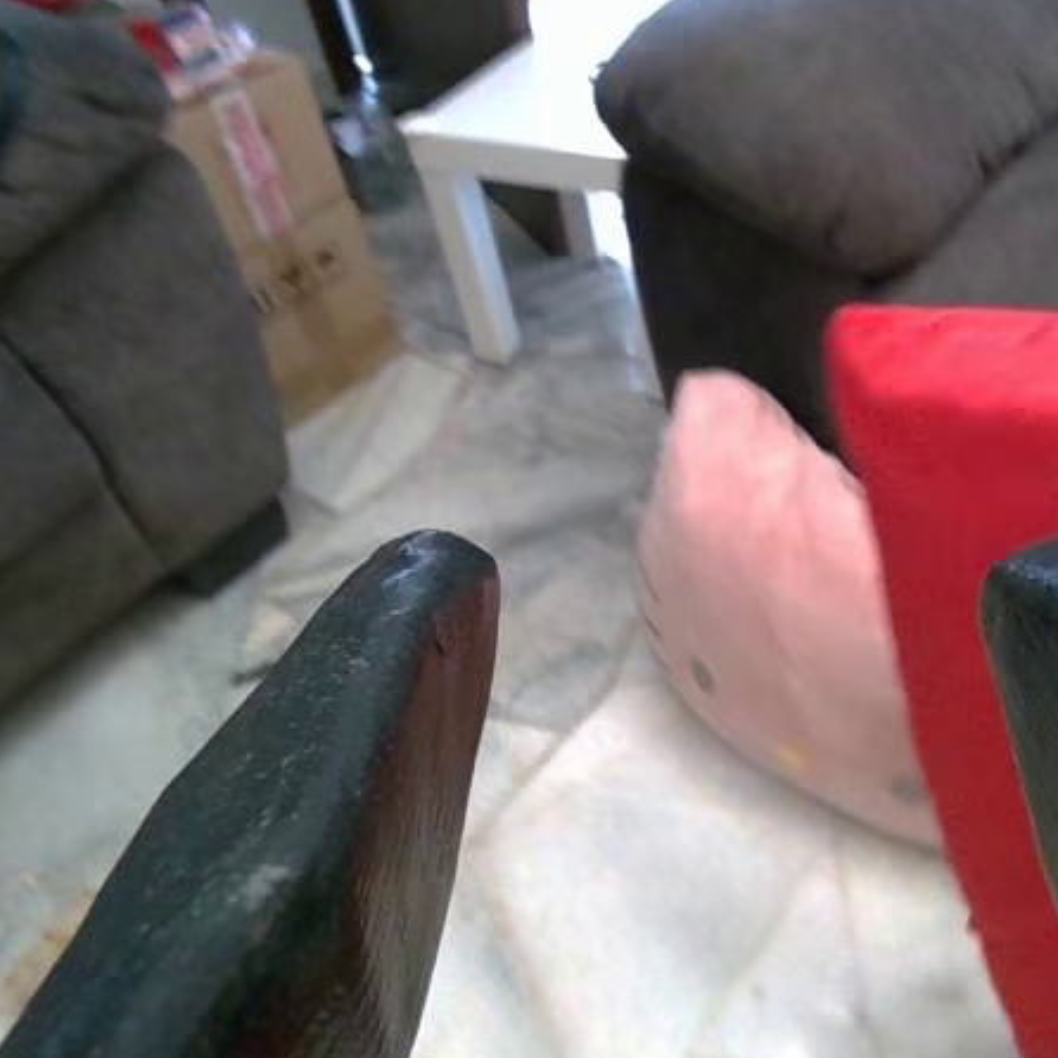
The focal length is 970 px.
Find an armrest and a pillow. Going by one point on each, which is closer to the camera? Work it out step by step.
Armrest: pixel (836, 96), depth: about 62.1 cm
Pillow: pixel (755, 544), depth: about 70.5 cm
Comparison: 62.1 < 70.5
Closer to the camera: armrest
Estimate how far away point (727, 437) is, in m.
0.73
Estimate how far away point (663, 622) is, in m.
0.82
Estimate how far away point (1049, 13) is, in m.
0.79
